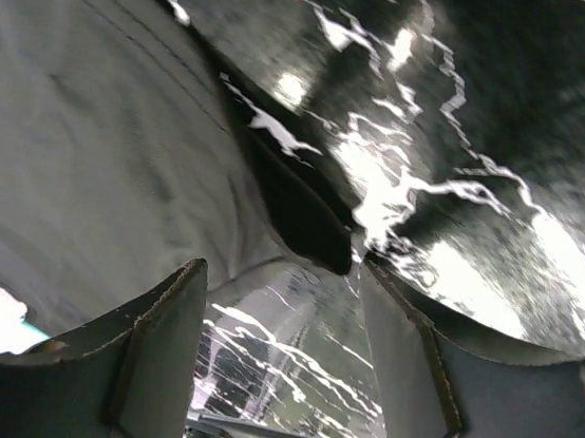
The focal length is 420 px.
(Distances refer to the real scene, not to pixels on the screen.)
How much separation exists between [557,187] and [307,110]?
6.3 centimetres

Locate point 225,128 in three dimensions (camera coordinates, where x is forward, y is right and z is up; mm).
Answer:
(130, -21, 29)

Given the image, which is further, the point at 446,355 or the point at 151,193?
the point at 151,193

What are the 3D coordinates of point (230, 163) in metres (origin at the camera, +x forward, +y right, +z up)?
(0.141, -0.021, 0.019)

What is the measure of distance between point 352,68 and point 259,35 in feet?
0.081

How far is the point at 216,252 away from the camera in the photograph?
0.633 feet

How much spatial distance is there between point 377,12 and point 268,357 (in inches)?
9.14

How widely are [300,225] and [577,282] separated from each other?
3.33 inches

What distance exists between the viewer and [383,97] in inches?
3.87

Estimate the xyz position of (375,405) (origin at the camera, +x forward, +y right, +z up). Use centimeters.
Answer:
(25.1, 5.0, -11.3)

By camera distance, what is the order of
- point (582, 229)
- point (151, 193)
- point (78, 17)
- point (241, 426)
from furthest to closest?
point (241, 426) → point (151, 193) → point (78, 17) → point (582, 229)

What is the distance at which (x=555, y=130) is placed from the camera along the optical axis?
0.086 meters

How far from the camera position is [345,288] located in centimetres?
16.8

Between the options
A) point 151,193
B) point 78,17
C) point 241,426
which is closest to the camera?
point 78,17

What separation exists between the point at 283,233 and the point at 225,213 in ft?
0.084

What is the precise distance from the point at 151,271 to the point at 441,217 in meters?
0.187

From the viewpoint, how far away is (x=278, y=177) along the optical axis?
0.135 m

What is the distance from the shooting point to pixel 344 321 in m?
0.189

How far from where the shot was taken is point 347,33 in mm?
90

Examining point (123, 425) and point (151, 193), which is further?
point (151, 193)

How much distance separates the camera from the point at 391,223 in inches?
5.06

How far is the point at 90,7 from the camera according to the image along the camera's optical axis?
4.64 inches

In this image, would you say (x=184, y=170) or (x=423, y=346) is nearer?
(x=423, y=346)
